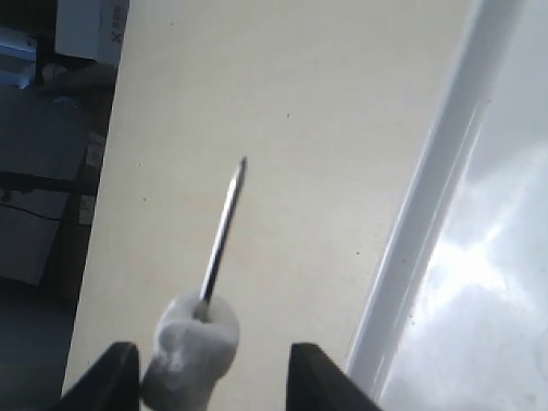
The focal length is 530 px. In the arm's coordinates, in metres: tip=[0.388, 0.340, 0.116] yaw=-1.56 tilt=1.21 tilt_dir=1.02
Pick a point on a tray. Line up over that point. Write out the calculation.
Tray: pixel (459, 353)
Going straight down, the gripper lands at: (214, 380)
Gap right in the picture ~ -0.044 m (measured parallel to the ground, though from here the point appears right of the landing spot)
Gap up in the picture ~ 0.003 m
Picture right, in the arm's axes = (cos(yaw), sin(yaw)) = (cos(-1.56), sin(-1.56)) = (0.011, -1.000)
Picture up, in the arm's axes = (-sin(yaw), cos(yaw)) = (1.000, 0.011)
Move = gap right * picture right + gap up * picture up = -0.044 * (0.011, -1.000) + 0.003 * (1.000, 0.011) = (0.003, 0.044) m
Goal = tip + move = (0.388, 0.340) + (0.003, 0.044) = (0.391, 0.384) m
Length of the move = sqrt(0.003**2 + 0.044**2) = 0.044 m
Lined up before moving (within 0.02 m)? 0.044 >= 0.02, so no
